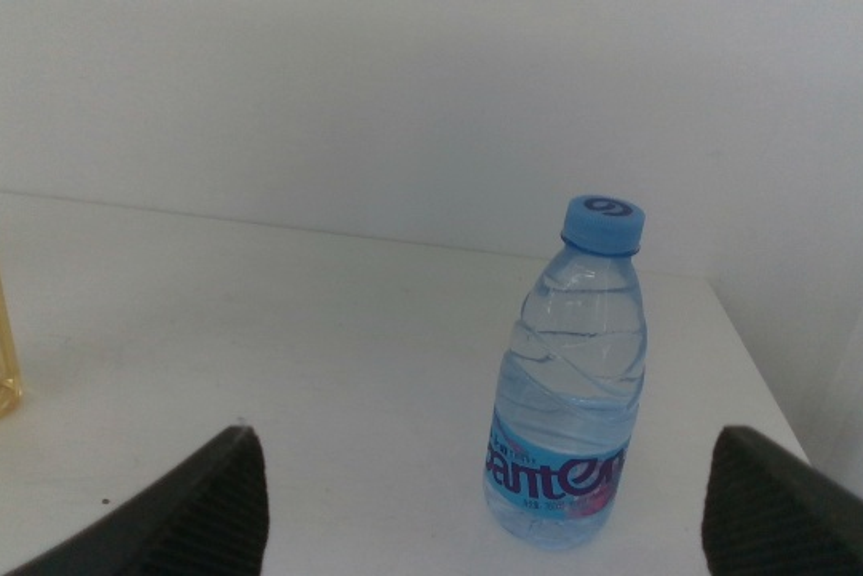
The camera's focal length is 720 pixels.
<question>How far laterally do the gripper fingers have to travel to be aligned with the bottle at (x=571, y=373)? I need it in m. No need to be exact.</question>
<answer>0.04 m to the right.</answer>
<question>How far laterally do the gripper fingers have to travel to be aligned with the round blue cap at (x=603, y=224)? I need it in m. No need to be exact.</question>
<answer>0.05 m to the right.</answer>
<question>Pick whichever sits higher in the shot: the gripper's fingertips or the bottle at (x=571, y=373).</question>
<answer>The bottle at (x=571, y=373).</answer>
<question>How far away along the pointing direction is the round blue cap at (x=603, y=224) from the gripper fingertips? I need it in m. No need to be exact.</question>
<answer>0.17 m.</answer>
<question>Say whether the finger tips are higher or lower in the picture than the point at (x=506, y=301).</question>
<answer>Lower.</answer>
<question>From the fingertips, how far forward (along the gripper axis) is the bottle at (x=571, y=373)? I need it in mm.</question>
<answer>174 mm.</answer>
